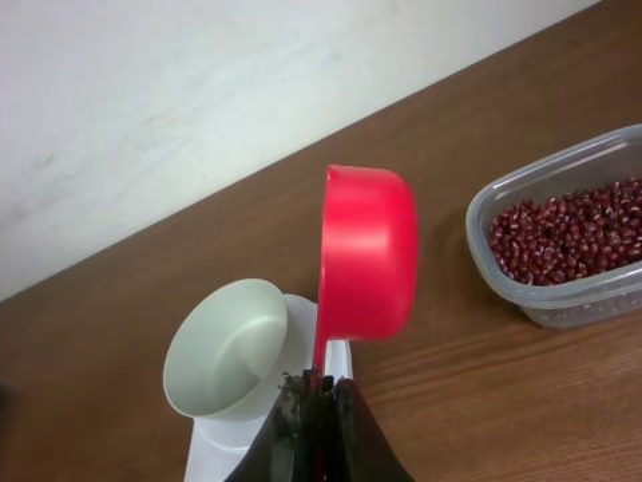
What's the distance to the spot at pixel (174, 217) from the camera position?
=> The depth is 718 millimeters.
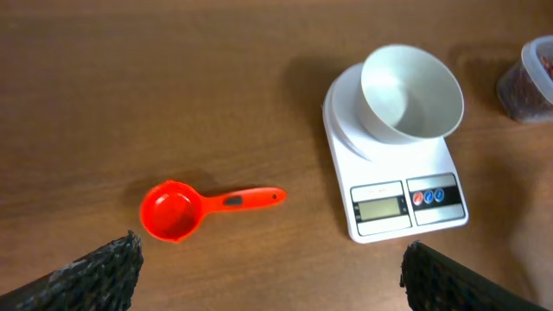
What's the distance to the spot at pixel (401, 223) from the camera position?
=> The depth is 320 millimeters.
